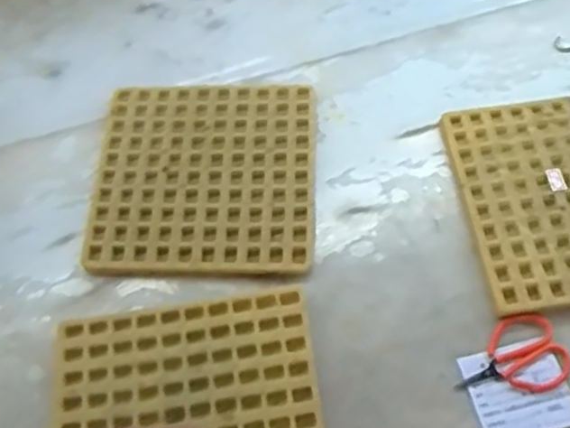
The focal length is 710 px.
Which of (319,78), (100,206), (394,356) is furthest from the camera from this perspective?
(319,78)

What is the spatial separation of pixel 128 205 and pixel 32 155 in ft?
0.570

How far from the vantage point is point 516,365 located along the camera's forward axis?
0.718 metres

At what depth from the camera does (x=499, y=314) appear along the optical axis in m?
0.739

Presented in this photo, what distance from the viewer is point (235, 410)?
0.701 m

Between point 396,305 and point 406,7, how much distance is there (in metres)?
0.447

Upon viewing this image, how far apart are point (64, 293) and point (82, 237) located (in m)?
0.067

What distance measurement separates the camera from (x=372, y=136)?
876mm

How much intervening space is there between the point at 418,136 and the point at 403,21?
7.80 inches

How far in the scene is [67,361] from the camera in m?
0.737

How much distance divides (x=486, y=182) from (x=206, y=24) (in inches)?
17.69

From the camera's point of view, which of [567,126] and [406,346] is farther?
[567,126]

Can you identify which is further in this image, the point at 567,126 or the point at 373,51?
the point at 373,51

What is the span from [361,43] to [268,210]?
0.293m

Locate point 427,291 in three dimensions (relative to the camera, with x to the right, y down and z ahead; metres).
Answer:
(0.154, 0.083, 0.764)

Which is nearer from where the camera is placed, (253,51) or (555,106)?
(555,106)

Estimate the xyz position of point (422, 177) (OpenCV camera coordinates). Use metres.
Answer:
(0.163, -0.044, 0.834)

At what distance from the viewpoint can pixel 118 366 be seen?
73.0 centimetres

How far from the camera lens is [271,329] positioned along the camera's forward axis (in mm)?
738

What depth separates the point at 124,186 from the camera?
32.97 inches

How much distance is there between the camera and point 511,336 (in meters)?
0.731

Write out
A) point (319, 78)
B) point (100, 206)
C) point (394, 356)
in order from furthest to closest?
point (319, 78) > point (100, 206) > point (394, 356)

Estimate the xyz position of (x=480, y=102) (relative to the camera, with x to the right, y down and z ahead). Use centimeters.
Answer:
(24.8, -14.2, 89.2)
